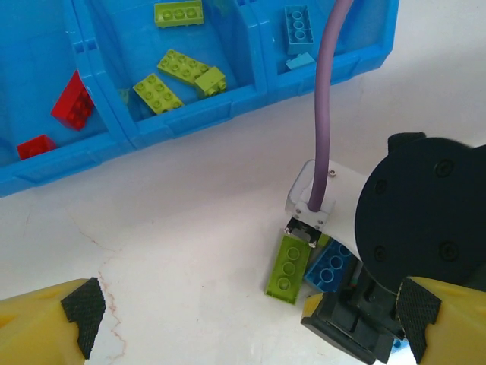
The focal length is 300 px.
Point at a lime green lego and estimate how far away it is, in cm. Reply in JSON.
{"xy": [150, 89], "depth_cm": 35.1}
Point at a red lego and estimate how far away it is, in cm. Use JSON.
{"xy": [73, 108], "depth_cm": 33.0}
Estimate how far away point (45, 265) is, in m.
0.31
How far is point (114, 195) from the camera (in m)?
0.34
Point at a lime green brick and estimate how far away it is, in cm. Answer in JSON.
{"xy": [179, 66], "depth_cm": 37.3}
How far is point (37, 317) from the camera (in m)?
0.07
